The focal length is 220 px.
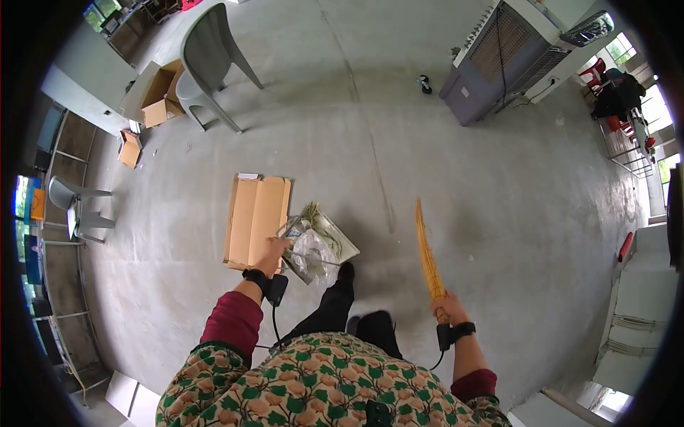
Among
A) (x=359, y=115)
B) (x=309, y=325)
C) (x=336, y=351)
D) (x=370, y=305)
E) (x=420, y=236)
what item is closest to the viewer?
(x=336, y=351)

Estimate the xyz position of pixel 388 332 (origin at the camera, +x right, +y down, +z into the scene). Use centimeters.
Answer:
(12.0, 37.0, 62.9)

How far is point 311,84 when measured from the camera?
129.4cm

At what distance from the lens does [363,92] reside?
4.300 ft

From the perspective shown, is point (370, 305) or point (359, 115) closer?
point (370, 305)

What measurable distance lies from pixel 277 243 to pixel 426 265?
498mm

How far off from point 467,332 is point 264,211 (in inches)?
45.67

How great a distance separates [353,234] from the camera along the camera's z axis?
1238 mm

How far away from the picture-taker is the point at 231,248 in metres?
1.193

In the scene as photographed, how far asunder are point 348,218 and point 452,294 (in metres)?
0.798

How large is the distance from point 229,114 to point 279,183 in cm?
68.1

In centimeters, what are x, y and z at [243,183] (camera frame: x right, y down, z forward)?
(-65.2, -21.0, 121.3)

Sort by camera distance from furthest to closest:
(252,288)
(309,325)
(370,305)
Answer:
1. (370,305)
2. (309,325)
3. (252,288)

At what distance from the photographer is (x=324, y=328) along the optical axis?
61.3cm

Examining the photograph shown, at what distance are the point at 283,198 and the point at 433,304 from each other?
0.975 metres

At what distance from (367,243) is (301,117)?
0.893 meters

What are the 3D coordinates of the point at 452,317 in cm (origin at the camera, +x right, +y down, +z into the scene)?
(25.7, 25.2, 47.0)

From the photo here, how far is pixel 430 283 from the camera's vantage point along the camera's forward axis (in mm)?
628

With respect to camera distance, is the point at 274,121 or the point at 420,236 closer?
the point at 420,236

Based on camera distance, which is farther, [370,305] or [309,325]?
[370,305]

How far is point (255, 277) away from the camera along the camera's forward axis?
42.4cm

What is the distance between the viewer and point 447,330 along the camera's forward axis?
441 millimetres

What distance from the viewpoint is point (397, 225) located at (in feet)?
4.059
